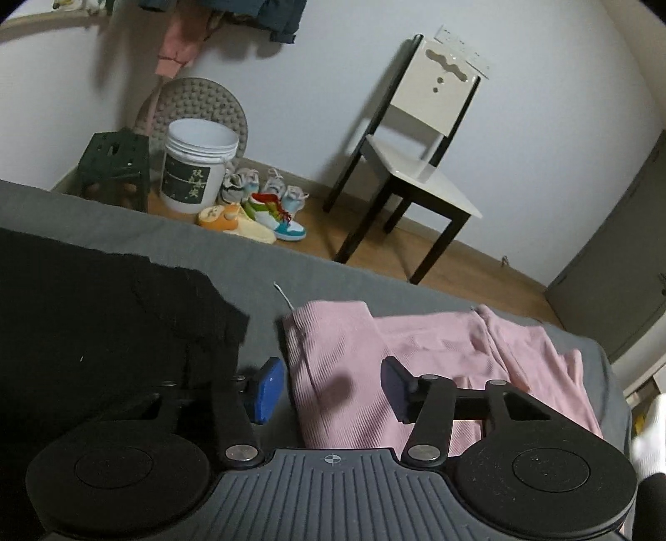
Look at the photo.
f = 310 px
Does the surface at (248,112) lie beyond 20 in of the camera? yes
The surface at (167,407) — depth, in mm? roughly 78 mm
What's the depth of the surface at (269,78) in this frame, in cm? roughly 101 cm
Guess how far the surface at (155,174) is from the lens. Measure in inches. roughly 38 in
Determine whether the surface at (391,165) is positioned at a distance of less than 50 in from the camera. yes
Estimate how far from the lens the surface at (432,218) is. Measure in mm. roughly 1625 mm
